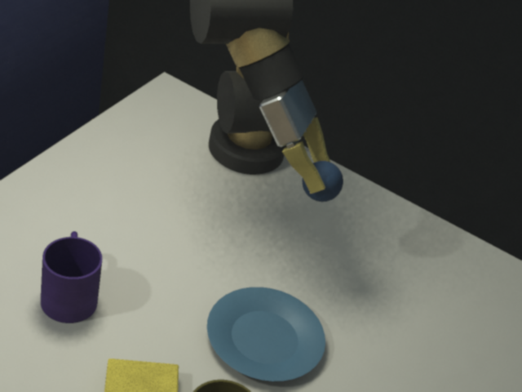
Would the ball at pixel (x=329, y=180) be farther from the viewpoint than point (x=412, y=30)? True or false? False.
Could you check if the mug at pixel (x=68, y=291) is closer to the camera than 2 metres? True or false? True.
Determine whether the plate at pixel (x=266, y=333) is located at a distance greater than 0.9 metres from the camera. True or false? True.
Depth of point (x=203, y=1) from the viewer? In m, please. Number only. 1.15
